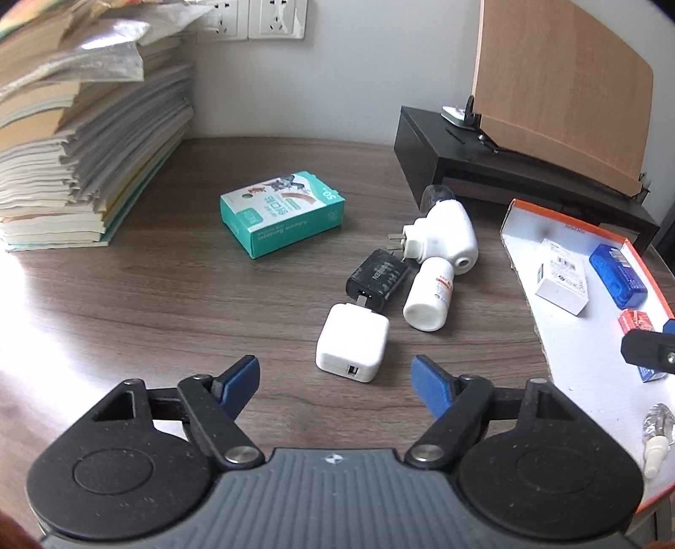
pixel of the teal bandage box:
(x=282, y=213)
object width the white USB charger at (x=352, y=348) (meters):
0.041
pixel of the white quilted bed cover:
no white quilted bed cover in this image
the black plug adapter width, estimated (meters):
0.034
white pill bottle (x, y):
(x=430, y=295)
